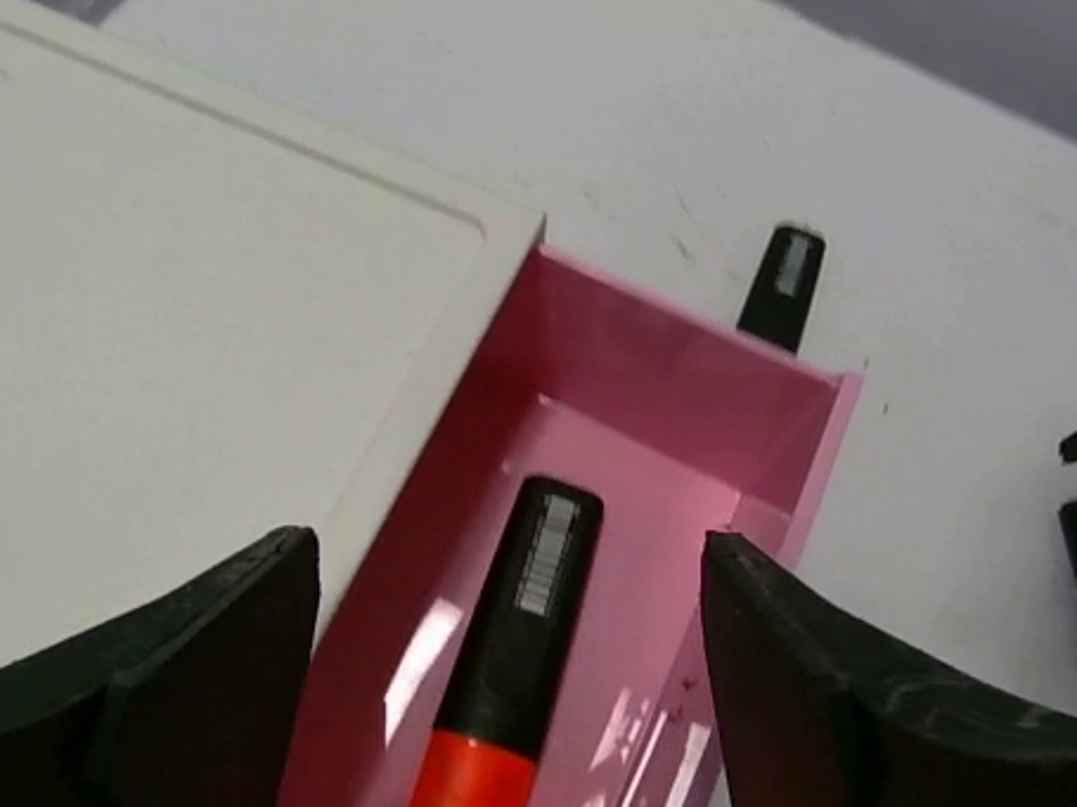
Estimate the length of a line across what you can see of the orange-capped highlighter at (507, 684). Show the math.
True size: about 2.6 cm
Endpoints: (455, 669), (555, 699)
Size in the image = sqrt((555 - 455)^2 + (699 - 669)^2) = 104 px
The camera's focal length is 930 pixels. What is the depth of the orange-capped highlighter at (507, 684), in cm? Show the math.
Depth = focal length * true size / size in the image = 930 * 2.6 / 104 = 23.2 cm
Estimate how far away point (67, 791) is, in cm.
7.2
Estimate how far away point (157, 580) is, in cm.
17.3
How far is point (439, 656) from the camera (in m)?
0.246
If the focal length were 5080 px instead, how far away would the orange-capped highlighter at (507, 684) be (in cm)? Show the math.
Depth = focal length * true size / size in the image = 5080 * 2.6 / 104 = 127.0 cm
